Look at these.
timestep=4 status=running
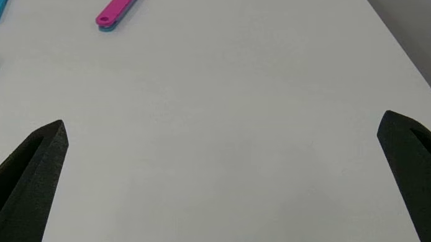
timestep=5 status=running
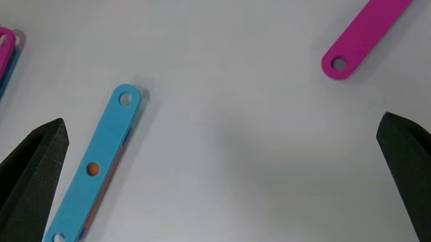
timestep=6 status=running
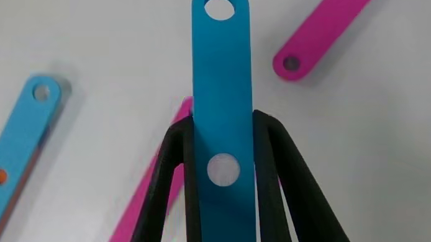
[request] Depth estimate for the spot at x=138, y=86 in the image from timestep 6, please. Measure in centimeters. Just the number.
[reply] 22.5
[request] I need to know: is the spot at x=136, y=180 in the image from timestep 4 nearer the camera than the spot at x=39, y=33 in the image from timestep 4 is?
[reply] Yes
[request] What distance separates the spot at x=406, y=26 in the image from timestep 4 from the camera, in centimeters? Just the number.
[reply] 55.7
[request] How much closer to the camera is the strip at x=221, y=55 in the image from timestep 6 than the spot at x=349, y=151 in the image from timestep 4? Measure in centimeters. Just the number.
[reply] 18.8
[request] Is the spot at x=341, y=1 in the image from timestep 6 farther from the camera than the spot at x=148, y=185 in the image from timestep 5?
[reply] No
